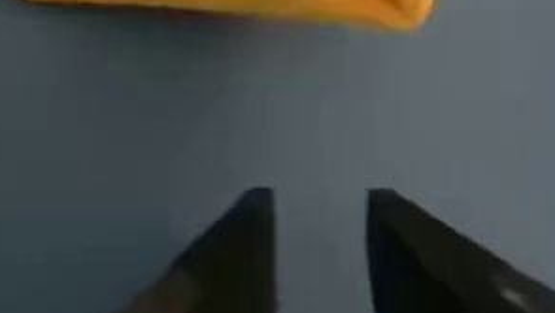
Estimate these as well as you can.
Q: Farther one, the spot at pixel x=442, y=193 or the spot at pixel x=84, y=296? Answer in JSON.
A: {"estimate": "spot at pixel x=442, y=193"}
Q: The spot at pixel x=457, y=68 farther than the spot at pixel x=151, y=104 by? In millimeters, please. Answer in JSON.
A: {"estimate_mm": 58}
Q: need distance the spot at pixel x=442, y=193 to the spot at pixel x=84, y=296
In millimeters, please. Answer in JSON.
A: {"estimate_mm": 102}
